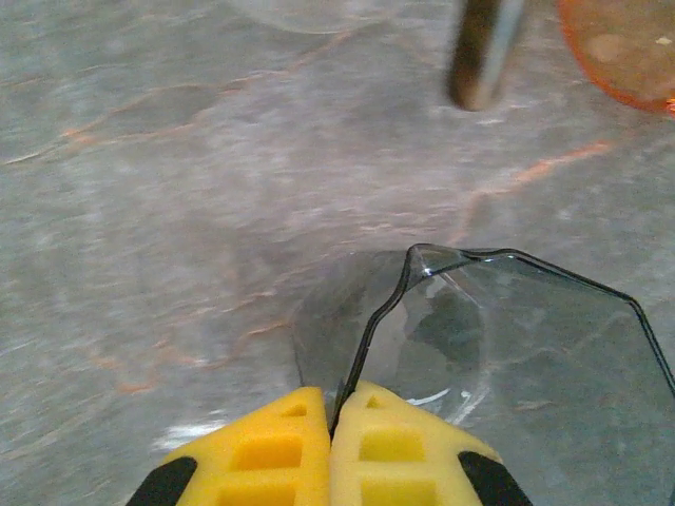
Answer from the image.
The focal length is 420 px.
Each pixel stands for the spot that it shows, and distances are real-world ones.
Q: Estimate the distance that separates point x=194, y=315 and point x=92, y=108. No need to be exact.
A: 9 centimetres.
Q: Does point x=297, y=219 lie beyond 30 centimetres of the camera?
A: No.
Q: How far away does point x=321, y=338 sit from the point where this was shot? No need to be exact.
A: 18 centimetres.
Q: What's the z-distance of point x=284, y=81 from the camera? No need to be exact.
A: 18 centimetres.
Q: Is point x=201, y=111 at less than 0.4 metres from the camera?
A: Yes.
